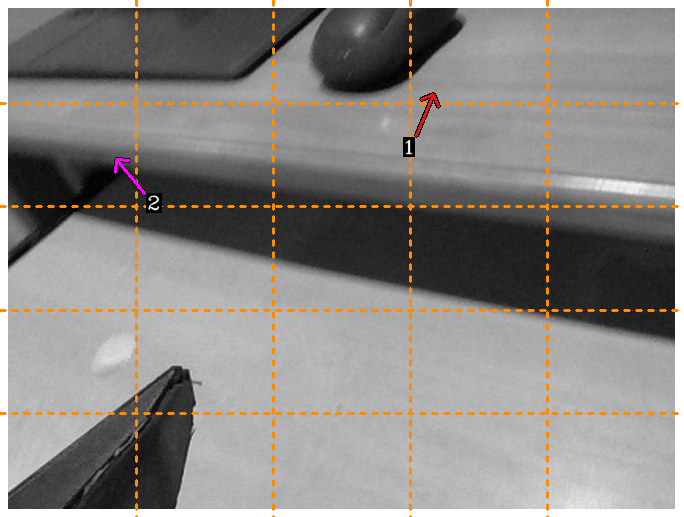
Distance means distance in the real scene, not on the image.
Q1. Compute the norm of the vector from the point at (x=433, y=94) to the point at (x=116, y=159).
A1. 191 millimeters.

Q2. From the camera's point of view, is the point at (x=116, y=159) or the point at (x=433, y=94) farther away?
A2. The point at (x=116, y=159).

